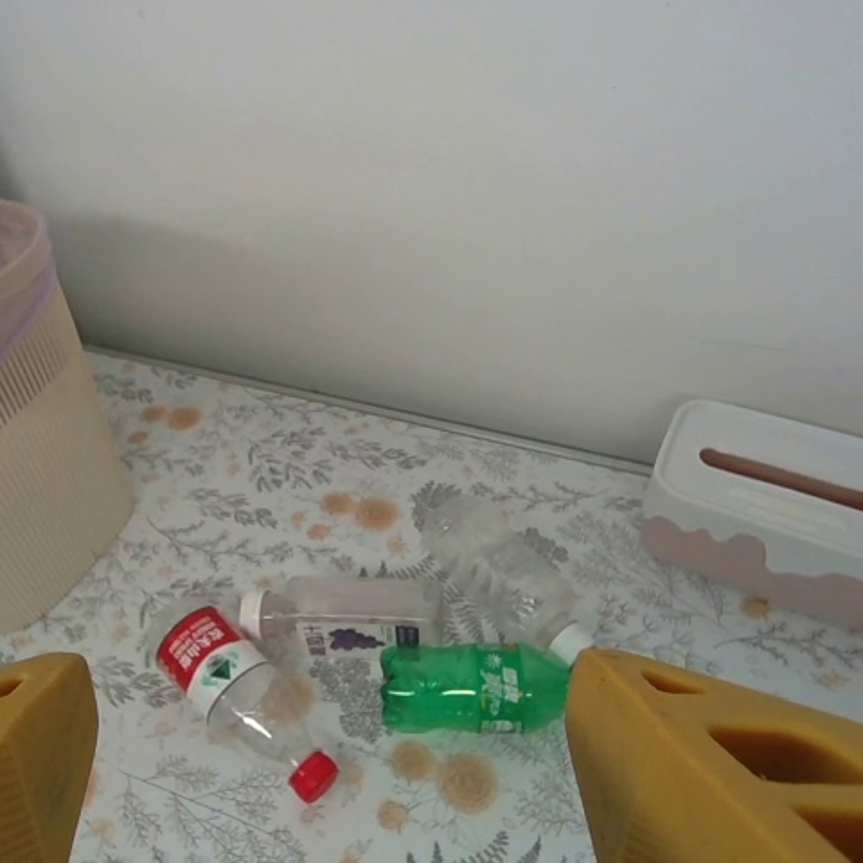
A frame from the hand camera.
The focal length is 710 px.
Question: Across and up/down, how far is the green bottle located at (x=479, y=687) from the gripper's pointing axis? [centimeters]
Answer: The in-plane displacement from the gripper axis to the green bottle located at (x=479, y=687) amounts to 10.2 cm to the right and 29.7 cm down.

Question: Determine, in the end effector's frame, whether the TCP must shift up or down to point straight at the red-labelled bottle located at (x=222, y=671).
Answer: To aim directly at the red-labelled bottle located at (x=222, y=671), the end effector must shift, in its own frame, down.

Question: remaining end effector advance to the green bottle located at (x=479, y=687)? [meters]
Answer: Close to 0.284 m.

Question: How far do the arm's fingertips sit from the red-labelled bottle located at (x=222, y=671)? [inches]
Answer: About 17.3 in from the red-labelled bottle located at (x=222, y=671).

